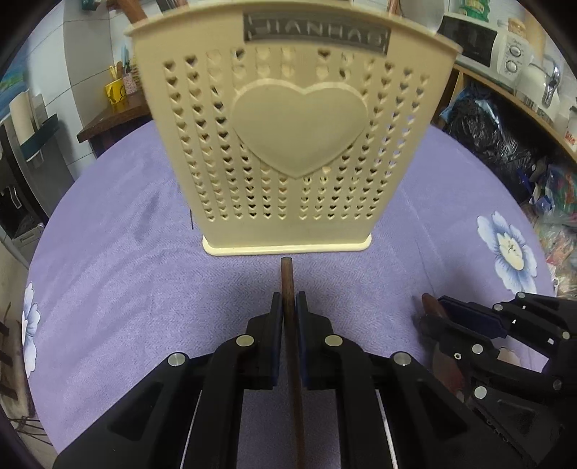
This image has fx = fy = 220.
Pixel 432,172 is at a depth of 9.7 inches.
The image puts pixel 145,317 at a depth of 4.9 inches.
Checking pixel 192,219 against pixel 259,196, the farther from the camera turns out to be pixel 192,219.
